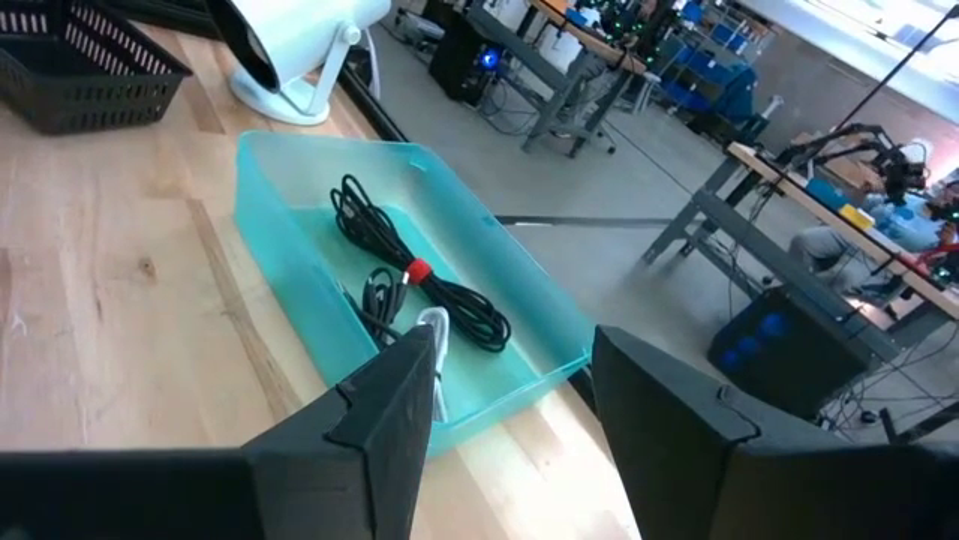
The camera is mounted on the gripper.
Operator: What distance lies between the black basket seen at (92, 80) and the tips of the gripper (cm)? Leave out the unit.
Robot: 37.4
Operator: How far do I need to slide sideways to line up with the teal bin seen at (291, 165) (cm)? Leave out the unit. Count right as positive.
Robot: -15.3
Operator: What's the camera depth reading for the teal bin seen at (291, 165) (cm)? Leave out the unit.
Robot: 37.5
